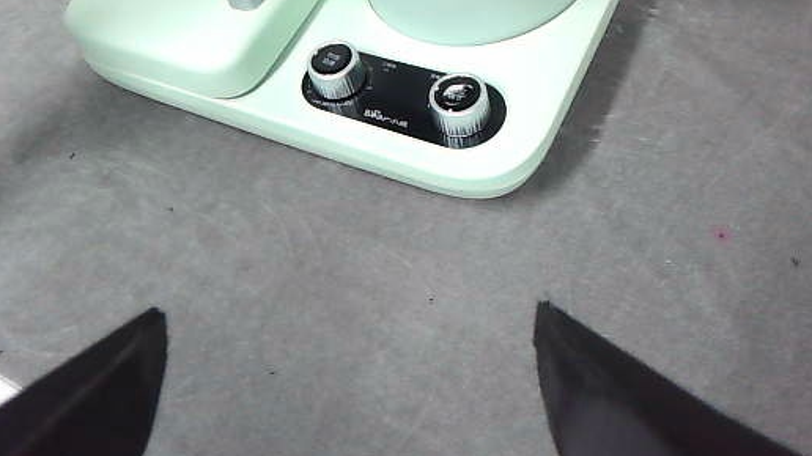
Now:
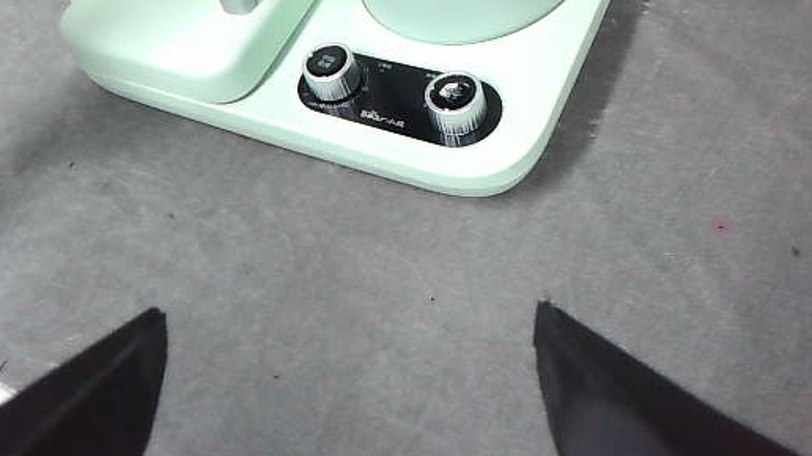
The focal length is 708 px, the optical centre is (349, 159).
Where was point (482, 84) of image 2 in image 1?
[486, 86]
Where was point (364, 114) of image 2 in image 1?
[367, 113]
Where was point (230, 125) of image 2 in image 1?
[232, 120]
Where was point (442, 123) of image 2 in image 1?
[446, 124]
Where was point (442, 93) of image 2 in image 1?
[447, 94]
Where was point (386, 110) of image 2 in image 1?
[389, 110]
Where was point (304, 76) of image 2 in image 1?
[308, 73]
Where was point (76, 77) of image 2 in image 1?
[79, 68]
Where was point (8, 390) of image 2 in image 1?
[5, 381]
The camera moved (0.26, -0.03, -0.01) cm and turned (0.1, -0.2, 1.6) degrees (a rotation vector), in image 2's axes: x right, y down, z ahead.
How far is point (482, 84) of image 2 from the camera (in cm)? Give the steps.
Same point in image 1: (486, 86)
Lens distortion: small
With the camera's turn undone = (486, 86) rotated by (-0.1, 0.2, -1.6) degrees = (486, 83)
Parallax in x = 486 − 482 = 4 px, too small to triangulate
Depth by eye ≈ 42.0 cm
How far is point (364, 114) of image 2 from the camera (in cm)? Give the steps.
Same point in image 1: (367, 113)
Lens distortion: small
With the camera's turn undone = (367, 113) rotated by (-0.1, 0.2, -1.6) degrees = (368, 114)
Parallax in x = 368 − 364 = 4 px, too small to triangulate
Depth by eye ≈ 43.3 cm
